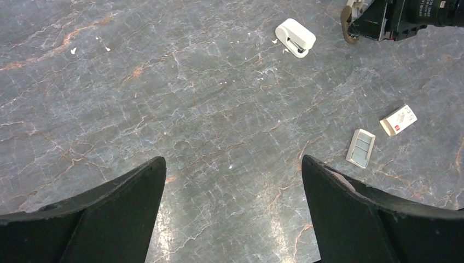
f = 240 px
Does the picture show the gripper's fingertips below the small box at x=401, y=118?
yes

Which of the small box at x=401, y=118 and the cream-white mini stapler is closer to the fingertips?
the cream-white mini stapler

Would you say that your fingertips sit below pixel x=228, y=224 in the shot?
no

